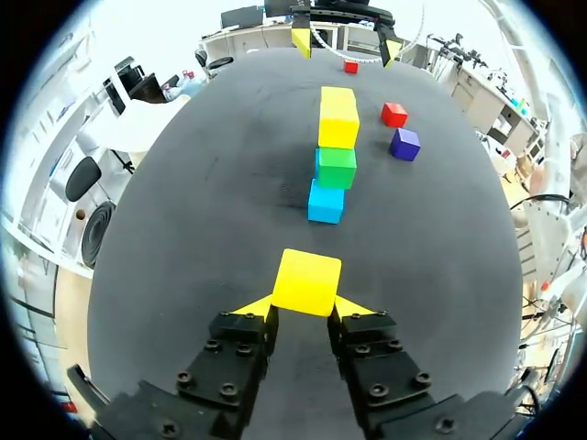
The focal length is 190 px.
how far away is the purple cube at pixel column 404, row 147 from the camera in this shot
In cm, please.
21.0
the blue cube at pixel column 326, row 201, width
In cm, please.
3.0
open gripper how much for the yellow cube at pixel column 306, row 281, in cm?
3.1
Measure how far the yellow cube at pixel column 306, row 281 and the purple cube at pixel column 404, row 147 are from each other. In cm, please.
21.6
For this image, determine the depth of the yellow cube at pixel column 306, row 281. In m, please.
0.095
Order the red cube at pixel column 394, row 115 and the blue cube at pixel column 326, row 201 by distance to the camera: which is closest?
blue cube
